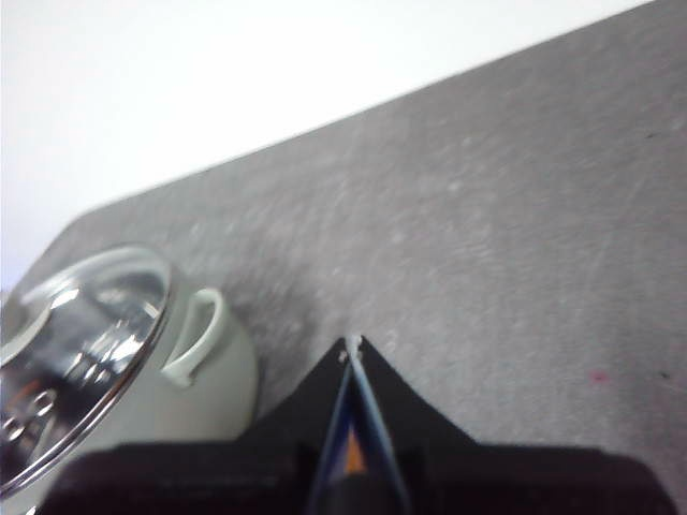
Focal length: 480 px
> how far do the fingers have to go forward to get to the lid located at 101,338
The lid located at 101,338 is 264 mm ahead.
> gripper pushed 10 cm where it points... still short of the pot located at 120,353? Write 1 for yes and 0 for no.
1
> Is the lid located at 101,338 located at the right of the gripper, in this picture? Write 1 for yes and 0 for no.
0
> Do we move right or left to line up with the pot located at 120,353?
Going by the photo, left.
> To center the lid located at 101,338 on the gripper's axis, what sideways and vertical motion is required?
You'd move 223 mm to the left and 154 mm down.
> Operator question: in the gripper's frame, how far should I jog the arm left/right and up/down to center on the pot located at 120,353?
The alignment correction needed for the pot located at 120,353 in the gripper frame is 202 mm to the left and 162 mm down.
